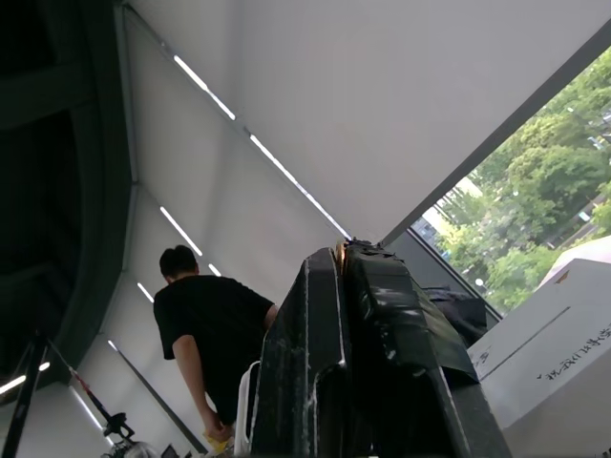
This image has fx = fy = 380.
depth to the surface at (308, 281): 0.07 m
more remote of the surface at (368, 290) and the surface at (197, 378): The surface at (197, 378)
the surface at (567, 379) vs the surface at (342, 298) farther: The surface at (567, 379)
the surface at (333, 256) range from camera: 0.08 m
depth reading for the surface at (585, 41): 0.68 m
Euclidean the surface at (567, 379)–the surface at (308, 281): 0.15 m
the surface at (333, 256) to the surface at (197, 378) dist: 1.04 m
